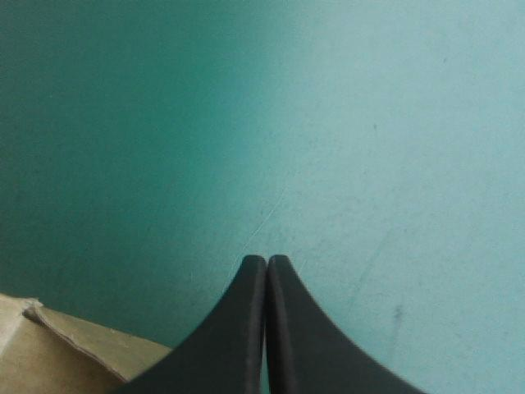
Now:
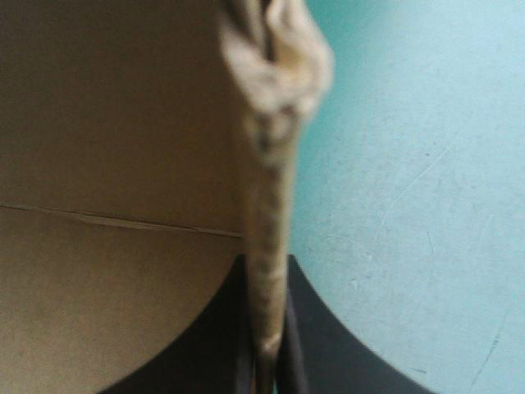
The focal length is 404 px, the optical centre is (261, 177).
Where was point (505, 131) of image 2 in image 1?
[320, 203]
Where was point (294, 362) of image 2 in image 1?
on the gripper
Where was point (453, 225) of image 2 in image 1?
hidden
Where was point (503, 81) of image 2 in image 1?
[321, 157]
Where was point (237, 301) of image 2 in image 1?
on the gripper
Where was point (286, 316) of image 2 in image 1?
on the gripper
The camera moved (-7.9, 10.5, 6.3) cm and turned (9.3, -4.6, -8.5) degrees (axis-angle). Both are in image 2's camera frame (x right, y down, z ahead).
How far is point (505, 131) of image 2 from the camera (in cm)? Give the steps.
Match in image 1: (320, 203)
Lens distortion: small
With the camera's turn undone = (320, 203) rotated by (-9.3, 4.6, 8.5) degrees = (346, 282)
Shift in x = 346 − 505 = -159 px
Pixels from centre = 346 − 261 = 85 px
Depth = (focal length × move right − pixels from centre × move ahead) / shift = (404 × (-7.9) − 85 × 6.3) / (-159) = (-3191.6 − 535.5) / (-159) = -3727.1 / (-159) = 23.4 cm
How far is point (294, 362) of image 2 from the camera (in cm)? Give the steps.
Match in image 1: it moves with the camera, so can't triangulate
Estimated depth ≈ 6.9 cm
